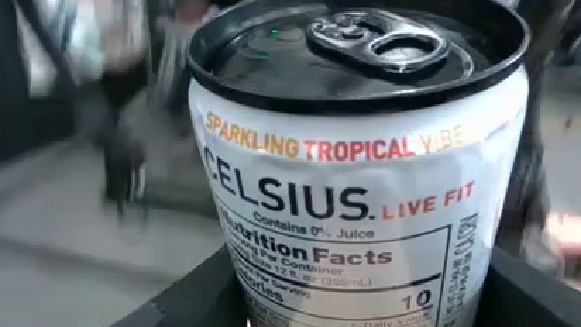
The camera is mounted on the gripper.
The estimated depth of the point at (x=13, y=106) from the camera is 2.21 metres.
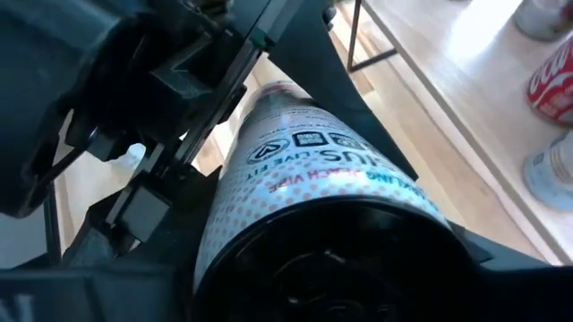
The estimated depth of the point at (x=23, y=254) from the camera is 0.44 metres.
